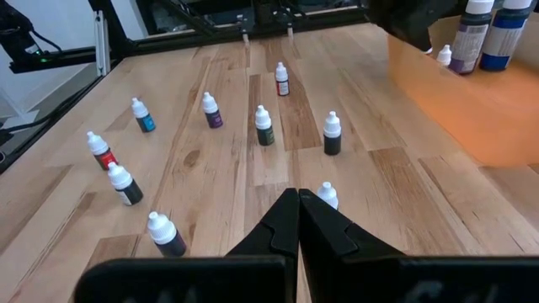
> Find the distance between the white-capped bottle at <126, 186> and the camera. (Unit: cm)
Depth: 26 cm.
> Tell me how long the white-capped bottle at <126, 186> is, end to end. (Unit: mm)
About 47 mm.
